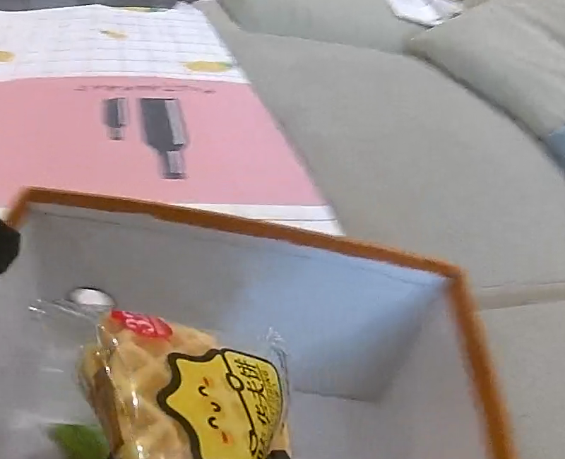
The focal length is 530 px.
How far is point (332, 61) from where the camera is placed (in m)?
0.860

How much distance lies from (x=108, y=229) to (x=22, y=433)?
0.118 m

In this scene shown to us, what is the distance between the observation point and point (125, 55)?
0.717 meters

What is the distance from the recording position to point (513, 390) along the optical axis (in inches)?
14.18

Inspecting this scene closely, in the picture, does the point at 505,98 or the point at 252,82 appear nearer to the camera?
the point at 252,82

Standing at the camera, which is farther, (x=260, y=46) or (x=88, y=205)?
(x=260, y=46)

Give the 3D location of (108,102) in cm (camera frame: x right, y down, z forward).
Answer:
(-19.3, -15.2, 57.7)

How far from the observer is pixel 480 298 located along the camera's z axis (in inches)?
17.49

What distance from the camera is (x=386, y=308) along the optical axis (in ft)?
0.880

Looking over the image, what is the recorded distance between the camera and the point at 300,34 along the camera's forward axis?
1.021 m

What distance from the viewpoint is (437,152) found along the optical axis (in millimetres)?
644

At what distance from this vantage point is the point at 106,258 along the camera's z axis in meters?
0.252

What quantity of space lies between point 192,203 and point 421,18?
938mm

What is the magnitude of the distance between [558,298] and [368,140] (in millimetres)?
284

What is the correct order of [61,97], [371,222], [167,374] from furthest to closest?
[61,97], [371,222], [167,374]

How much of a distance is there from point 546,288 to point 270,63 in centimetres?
51.8

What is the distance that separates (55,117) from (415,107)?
0.495 meters

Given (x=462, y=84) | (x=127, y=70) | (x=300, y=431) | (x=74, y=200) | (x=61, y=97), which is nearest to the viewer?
(x=74, y=200)

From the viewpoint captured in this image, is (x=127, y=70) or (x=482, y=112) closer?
(x=127, y=70)

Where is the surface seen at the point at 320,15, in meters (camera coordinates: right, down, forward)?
(0.089, -0.447, 1.041)

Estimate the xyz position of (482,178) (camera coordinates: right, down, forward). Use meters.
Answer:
(0.245, -0.070, 0.618)

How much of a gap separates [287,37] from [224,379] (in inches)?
35.55

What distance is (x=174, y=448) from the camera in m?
0.110
